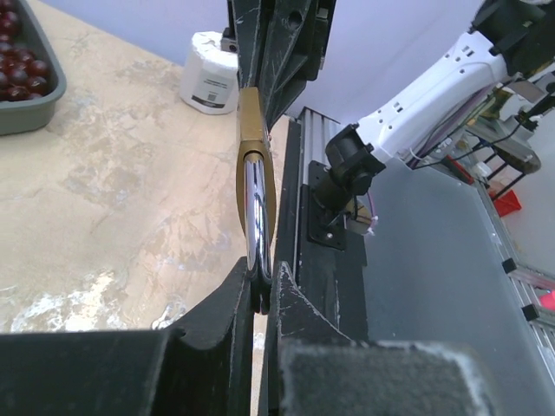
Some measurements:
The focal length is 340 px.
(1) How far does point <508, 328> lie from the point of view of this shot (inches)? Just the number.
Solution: 24.6
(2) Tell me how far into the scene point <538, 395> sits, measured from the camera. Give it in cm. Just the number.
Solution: 55.1
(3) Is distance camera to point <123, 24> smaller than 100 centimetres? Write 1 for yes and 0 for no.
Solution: 1
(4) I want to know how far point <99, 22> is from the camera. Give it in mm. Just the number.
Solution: 688
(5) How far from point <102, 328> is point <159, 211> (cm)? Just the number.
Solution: 16.7
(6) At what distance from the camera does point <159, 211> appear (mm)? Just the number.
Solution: 459
